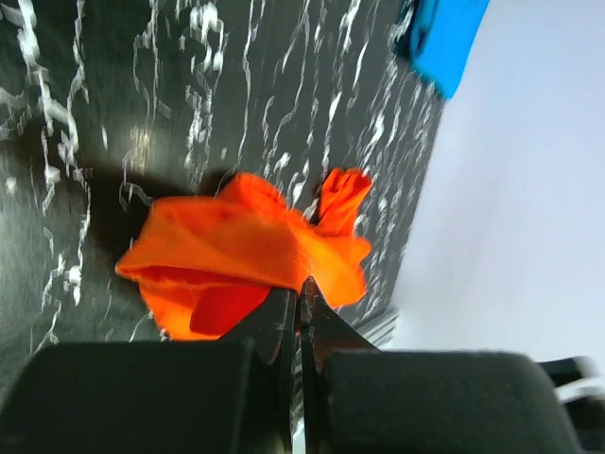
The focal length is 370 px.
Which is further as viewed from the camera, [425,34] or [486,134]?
[486,134]

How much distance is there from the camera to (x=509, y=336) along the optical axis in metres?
0.751

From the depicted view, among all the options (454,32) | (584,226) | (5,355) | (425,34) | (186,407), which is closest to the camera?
(186,407)

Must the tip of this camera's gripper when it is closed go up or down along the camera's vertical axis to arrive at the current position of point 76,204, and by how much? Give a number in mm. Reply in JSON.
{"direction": "up", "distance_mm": 36}

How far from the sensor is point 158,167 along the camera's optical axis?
0.903 feet

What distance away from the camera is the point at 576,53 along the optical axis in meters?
0.647

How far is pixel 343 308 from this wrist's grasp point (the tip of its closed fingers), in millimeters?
495

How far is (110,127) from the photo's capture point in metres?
0.239

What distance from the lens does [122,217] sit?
0.264 m

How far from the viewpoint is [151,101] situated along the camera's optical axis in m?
0.256

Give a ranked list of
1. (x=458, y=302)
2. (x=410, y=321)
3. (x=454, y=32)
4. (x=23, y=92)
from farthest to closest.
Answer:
1. (x=410, y=321)
2. (x=458, y=302)
3. (x=454, y=32)
4. (x=23, y=92)

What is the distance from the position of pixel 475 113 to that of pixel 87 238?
0.743 m

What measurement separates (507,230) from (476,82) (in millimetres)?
304

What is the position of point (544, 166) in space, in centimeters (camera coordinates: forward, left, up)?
(68.8, -45.3, 12.0)

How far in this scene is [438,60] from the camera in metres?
0.580

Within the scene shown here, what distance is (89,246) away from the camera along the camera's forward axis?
0.825 ft

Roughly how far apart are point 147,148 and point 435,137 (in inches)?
24.03

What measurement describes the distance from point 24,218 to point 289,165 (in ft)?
0.802

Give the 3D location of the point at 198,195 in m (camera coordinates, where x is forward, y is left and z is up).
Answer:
(0.313, 0.089, 0.030)

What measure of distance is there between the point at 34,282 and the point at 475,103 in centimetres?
78.5

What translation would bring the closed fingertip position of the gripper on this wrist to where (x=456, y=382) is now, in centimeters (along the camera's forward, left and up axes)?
(-11.7, -1.5, 0.6)

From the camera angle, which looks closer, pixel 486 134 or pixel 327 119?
pixel 327 119

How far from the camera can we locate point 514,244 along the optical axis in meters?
0.728

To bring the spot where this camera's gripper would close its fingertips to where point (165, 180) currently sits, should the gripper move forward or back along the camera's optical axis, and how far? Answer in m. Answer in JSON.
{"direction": "forward", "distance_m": 0.134}

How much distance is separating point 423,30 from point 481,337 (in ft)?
2.012

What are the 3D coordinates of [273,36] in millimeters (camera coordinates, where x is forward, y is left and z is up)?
(325, 27, 172)

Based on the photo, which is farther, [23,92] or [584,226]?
[584,226]
